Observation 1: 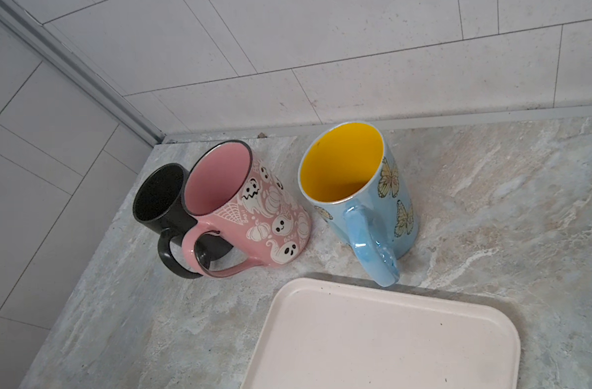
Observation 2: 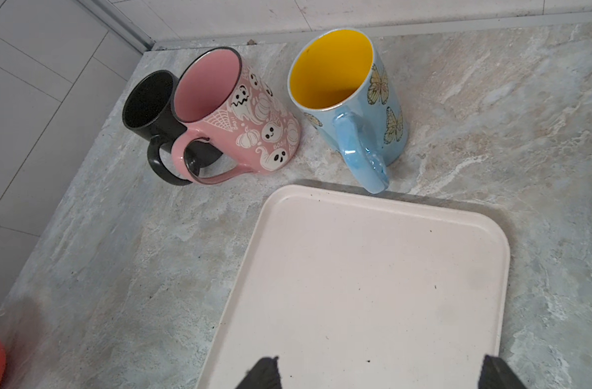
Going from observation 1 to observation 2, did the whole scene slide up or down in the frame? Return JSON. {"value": "up"}
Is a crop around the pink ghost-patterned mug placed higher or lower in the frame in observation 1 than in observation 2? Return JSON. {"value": "lower"}
